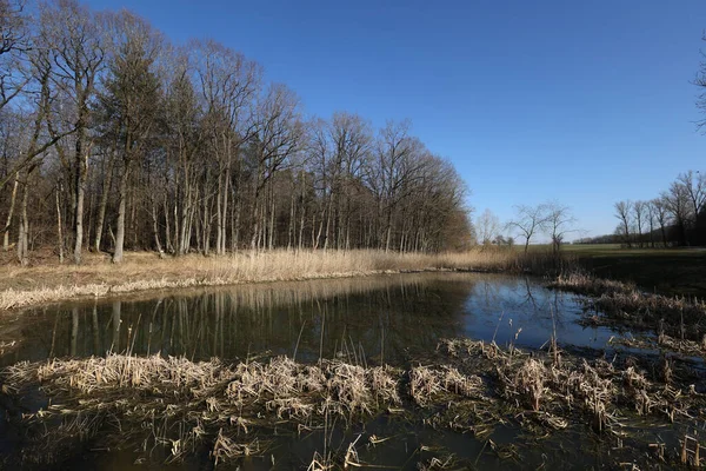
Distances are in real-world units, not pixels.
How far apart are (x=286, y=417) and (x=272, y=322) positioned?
212 inches

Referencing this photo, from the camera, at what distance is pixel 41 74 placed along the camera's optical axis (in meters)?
15.3

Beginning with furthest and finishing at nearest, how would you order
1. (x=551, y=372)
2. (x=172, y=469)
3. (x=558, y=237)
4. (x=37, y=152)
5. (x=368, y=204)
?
(x=368, y=204) > (x=558, y=237) > (x=37, y=152) > (x=551, y=372) > (x=172, y=469)

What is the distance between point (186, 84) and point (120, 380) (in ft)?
69.4

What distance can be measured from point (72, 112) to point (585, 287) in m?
25.5

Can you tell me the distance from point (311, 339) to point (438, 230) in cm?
3887

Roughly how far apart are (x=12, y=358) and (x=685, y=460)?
9.48m

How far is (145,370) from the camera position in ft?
16.8

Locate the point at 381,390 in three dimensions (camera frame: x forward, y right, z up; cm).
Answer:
(468, 40, -212)

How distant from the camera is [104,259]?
17.8m

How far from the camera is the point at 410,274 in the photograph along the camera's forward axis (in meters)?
24.8

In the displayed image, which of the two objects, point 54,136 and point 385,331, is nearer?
point 385,331

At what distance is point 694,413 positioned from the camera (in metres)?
4.23

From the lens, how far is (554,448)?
140 inches

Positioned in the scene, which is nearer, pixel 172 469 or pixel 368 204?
pixel 172 469

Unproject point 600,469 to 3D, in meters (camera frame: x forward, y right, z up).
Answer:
(3.23, 2.34, -2.21)

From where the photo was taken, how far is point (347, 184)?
1346 inches

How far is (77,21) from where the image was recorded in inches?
627

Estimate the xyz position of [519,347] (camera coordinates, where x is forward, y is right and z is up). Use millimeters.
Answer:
(7074, 3449, -2328)

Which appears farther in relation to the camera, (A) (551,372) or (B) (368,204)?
(B) (368,204)

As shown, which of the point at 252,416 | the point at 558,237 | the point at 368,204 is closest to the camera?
the point at 252,416

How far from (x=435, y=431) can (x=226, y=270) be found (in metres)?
15.2

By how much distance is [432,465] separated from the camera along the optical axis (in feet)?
10.6
